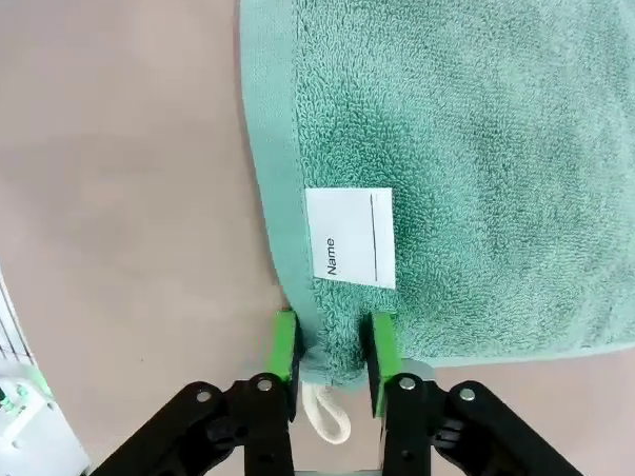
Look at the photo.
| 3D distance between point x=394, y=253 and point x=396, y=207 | 1.6 centimetres. |
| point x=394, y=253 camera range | 13.3 centimetres. |
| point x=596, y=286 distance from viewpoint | 13.9 centimetres. |
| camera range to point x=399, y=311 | 13.8 centimetres. |
